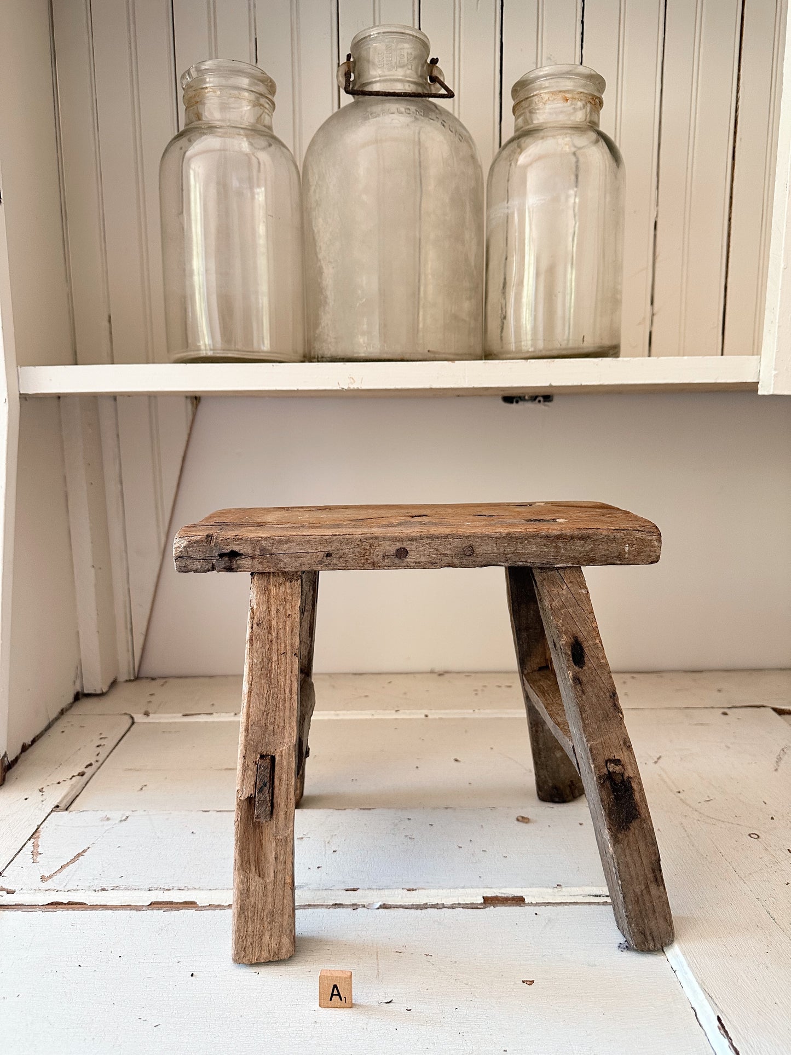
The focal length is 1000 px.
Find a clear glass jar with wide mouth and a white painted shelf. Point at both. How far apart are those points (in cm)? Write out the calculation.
Clear glass jar with wide mouth: pixel (391, 215), depth ~ 82.8 cm
White painted shelf: pixel (393, 376), depth ~ 78.1 cm
Difference in the image plane ~ 14.0 cm
Depth difference = 82.8 - 78.1 = 4.7 cm
Total distance = sqrt(difference in the image plane**2 + depth difference**2) = sqrt(14.0**2 + 4.7**2) = 14.8 cm
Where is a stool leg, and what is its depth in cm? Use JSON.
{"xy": [268, 778], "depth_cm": 60.1}
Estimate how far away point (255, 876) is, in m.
0.60
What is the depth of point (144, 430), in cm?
100.8
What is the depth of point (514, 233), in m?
0.85
